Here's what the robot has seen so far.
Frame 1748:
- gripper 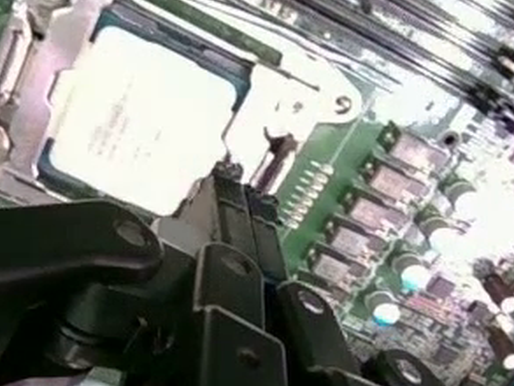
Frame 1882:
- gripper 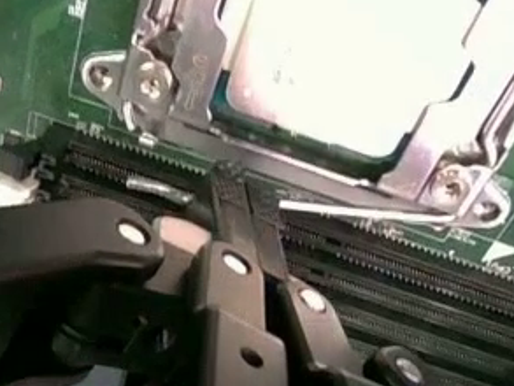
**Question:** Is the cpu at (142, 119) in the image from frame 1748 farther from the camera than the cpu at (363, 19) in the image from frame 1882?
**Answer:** yes

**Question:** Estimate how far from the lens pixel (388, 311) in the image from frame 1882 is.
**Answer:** around 18.4 centimeters

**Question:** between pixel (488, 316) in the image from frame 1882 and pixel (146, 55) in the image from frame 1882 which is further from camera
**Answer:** pixel (488, 316) in the image from frame 1882

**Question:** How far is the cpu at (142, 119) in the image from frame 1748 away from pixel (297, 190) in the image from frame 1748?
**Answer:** around 5.0 centimeters

